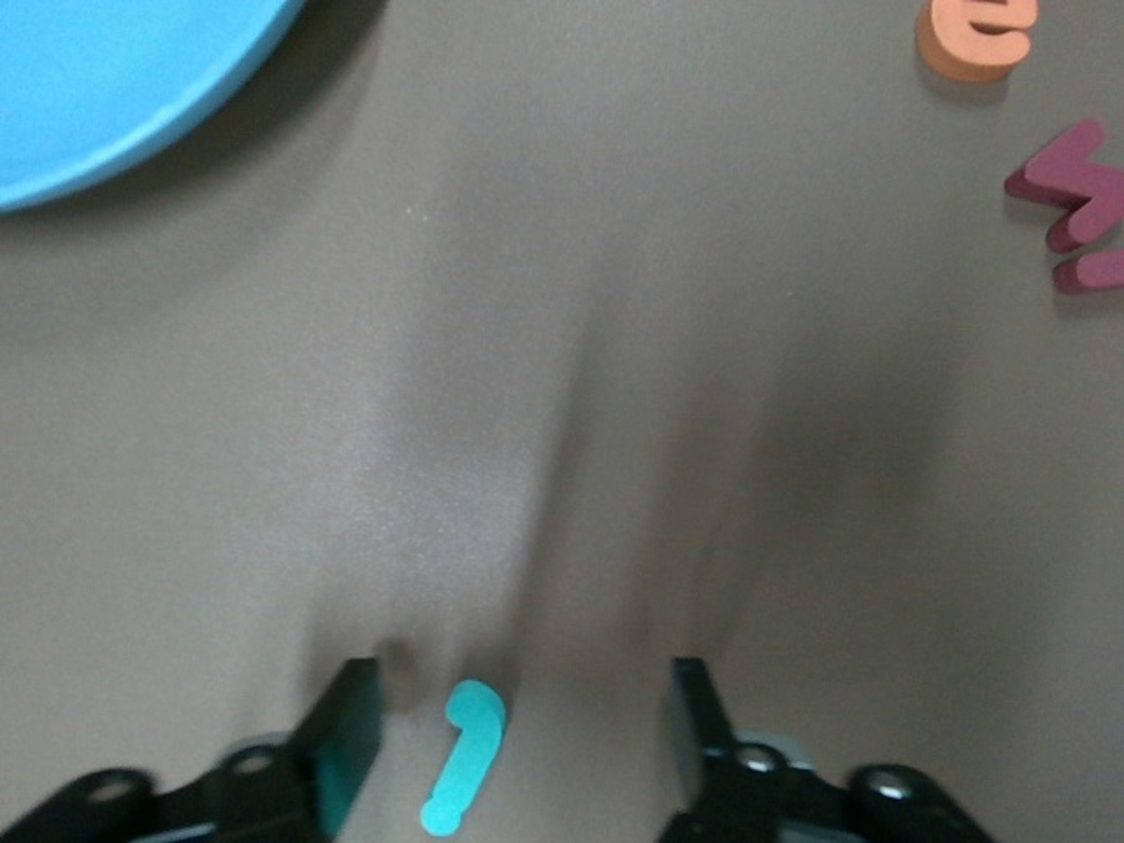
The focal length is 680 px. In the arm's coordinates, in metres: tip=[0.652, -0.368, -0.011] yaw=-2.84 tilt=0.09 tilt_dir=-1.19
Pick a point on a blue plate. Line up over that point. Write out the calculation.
Blue plate: pixel (108, 79)
Spot straight below the gripper: (525, 684)
Error right in the image ~ -0.100 m
Error up in the image ~ 0.150 m
Image right, in the arm's axes = (cos(yaw), sin(yaw)) = (cos(-2.84), sin(-2.84)) = (-0.955, -0.297)
Image up, in the arm's axes = (-sin(yaw), cos(yaw)) = (0.297, -0.955)
Move = error right * image right + error up * image up = -0.100 * (-0.955, -0.297) + 0.150 * (0.297, -0.955) = (0.140, -0.114) m
New position = tip + move = (0.652, -0.368) + (0.140, -0.114) = (0.792, -0.482) m
Length of the move = sqrt(0.140**2 + (-0.114)**2) = 0.181 m
Lined up before the move (within 0.02 m)? 0.181 >= 0.02, so no
